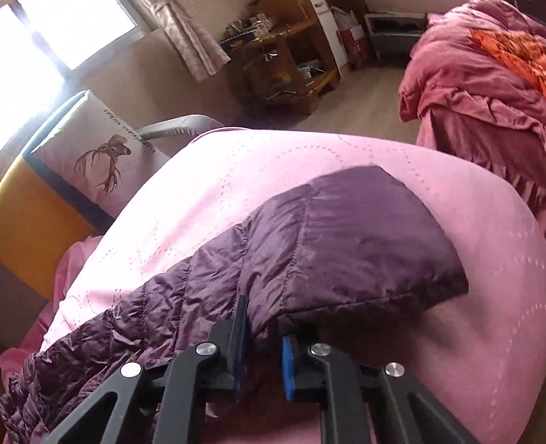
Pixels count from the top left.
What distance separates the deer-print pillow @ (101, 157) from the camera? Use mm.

679

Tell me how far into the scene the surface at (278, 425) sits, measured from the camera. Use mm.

116

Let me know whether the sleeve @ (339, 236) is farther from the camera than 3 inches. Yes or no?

Yes

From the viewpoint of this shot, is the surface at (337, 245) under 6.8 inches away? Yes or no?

Yes

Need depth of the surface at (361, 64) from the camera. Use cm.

167.4

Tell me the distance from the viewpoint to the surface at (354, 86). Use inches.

58.2

